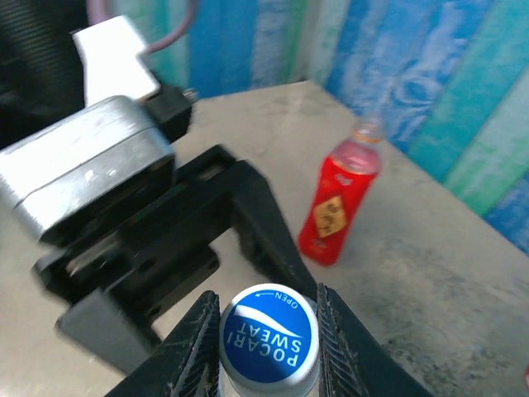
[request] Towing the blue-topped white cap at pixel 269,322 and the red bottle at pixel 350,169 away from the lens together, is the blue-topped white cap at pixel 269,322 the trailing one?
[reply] Yes
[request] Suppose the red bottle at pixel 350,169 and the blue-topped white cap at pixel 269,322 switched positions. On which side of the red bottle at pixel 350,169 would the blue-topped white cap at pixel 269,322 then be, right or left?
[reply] Right
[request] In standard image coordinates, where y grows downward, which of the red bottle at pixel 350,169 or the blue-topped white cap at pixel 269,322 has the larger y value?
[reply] The blue-topped white cap
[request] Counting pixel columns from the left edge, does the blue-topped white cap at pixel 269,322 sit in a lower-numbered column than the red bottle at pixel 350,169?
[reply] Yes
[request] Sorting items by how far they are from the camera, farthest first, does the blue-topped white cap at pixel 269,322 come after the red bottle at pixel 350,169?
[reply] Yes
